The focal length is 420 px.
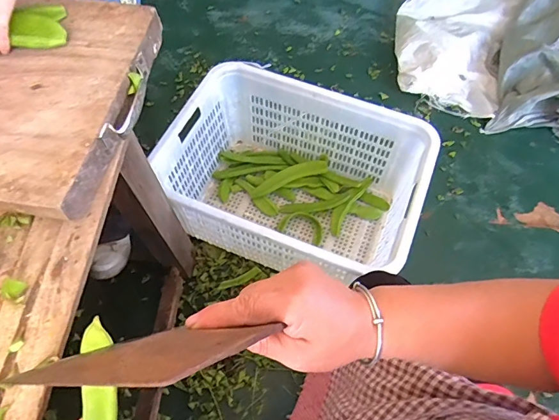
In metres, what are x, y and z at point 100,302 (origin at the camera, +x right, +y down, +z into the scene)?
(-0.484, 0.249, 1.126)

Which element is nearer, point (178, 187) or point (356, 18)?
point (178, 187)

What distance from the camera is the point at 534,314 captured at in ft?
1.04

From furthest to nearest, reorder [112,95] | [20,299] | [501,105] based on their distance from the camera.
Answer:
1. [501,105]
2. [112,95]
3. [20,299]

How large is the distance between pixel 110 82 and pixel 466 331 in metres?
0.45

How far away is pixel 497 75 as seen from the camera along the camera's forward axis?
1.50 m

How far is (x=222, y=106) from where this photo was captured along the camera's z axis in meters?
1.21

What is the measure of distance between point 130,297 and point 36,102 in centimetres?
78.0

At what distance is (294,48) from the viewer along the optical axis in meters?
1.71

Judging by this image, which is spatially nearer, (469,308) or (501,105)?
(469,308)

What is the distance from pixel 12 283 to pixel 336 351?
0.33m

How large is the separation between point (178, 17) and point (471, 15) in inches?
46.48

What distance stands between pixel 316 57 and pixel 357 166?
23.55 inches

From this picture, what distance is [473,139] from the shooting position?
4.648 ft

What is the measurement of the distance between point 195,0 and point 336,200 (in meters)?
1.19

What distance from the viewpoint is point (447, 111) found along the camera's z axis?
145.8 cm

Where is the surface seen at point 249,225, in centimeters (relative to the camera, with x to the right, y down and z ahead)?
(-6.2, 3.1, 87.3)

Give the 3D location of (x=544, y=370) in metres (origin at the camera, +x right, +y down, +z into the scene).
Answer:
(0.197, 0.119, 0.311)

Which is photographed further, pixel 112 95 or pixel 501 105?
pixel 501 105

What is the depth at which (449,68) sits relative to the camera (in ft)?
4.75

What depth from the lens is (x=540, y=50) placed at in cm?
135.4

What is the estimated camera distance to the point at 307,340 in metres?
0.30

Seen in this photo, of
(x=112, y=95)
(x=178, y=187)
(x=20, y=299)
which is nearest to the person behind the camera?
(x=20, y=299)
